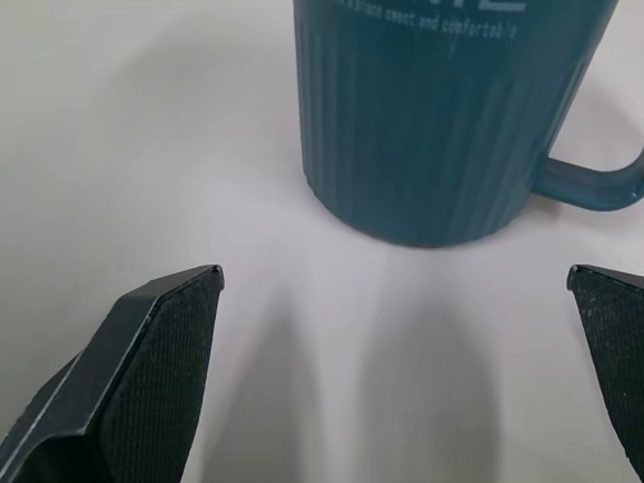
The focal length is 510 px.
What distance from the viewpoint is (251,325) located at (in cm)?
12.5

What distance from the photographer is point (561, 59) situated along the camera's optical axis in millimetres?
98

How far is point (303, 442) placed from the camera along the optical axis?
10.6cm

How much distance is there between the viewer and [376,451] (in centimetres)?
10.5

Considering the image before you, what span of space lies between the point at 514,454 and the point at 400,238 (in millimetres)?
62

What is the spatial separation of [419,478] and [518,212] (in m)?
0.08

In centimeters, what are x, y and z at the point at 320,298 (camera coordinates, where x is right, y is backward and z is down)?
(0.0, -13.0, 1.5)

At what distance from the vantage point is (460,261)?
137 mm

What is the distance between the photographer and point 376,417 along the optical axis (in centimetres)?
11.0

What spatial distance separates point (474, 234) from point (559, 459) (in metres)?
0.06

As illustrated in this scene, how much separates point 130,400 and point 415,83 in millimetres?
76

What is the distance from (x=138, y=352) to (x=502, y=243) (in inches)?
4.21

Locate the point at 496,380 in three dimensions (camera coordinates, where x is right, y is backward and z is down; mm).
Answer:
(41, -114, 32)

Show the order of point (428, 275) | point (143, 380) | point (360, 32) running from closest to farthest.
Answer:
1. point (143, 380)
2. point (360, 32)
3. point (428, 275)

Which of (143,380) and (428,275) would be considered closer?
(143,380)

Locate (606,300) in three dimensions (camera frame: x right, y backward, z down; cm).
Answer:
(5.0, -8.6, 1.1)

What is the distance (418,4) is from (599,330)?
66mm

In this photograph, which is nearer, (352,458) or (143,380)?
(143,380)

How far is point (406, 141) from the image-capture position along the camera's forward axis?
0.372 feet

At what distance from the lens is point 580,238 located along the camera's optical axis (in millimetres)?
140

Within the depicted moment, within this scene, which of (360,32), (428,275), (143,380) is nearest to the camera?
(143,380)

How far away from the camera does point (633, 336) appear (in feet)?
0.25
